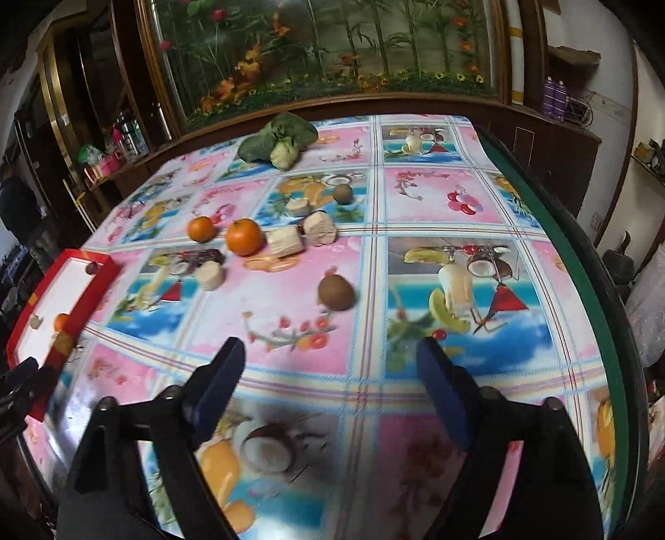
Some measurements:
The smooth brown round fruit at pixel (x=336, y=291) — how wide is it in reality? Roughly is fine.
The breadth of the smooth brown round fruit at pixel (x=336, y=291) is about 26 mm.
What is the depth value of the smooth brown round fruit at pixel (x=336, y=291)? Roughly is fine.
Along the camera's viewing axis, the smooth brown round fruit at pixel (x=336, y=291) is 165 mm out.
